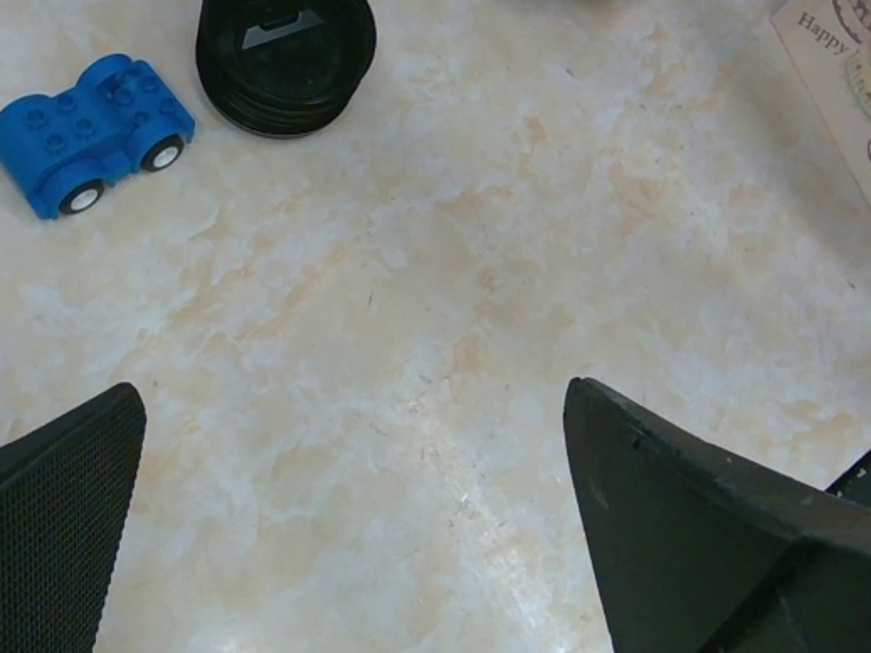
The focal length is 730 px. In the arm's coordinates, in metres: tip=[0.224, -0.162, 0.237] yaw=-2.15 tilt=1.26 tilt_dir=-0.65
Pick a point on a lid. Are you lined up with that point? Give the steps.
Lid: pixel (285, 24)
Where the gripper would land if it went straight down: (256, 511)
Gap right in the image ≈ -0.003 m
Gap up in the image ≈ 0.246 m
Image right, in the arm's axes = (cos(yaw), sin(yaw)) = (cos(-2.15), sin(-2.15)) = (-0.547, -0.837)
Image up, in the arm's axes = (-sin(yaw), cos(yaw)) = (0.837, -0.547)
Move = gap right × image right + gap up × image up = -0.003 × (-0.547, -0.837) + 0.246 × (0.837, -0.547) = (0.208, -0.132) m
New position = tip + move = (0.224, -0.162) + (0.208, -0.132) = (0.432, -0.294) m
Distance to move = √(0.208² + (-0.132)²) = 0.246 m
Lined up (within 0.02 m)? 0.246 ≥ 0.02, so no
